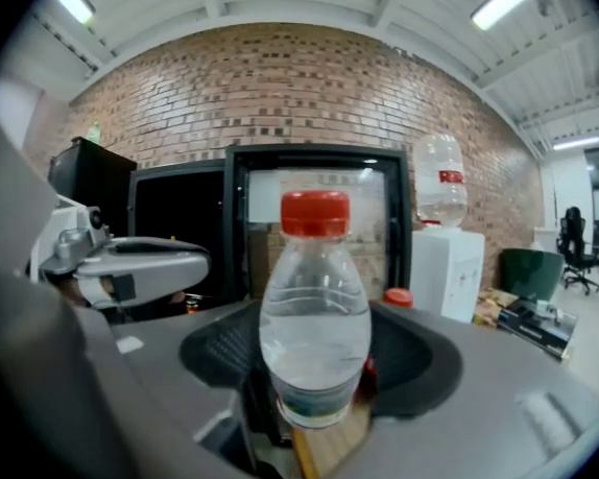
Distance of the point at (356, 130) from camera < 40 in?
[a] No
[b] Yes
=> b
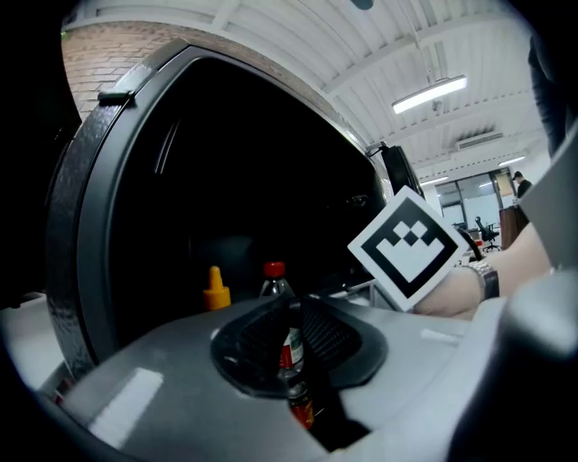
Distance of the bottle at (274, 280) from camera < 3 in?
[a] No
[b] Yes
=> a
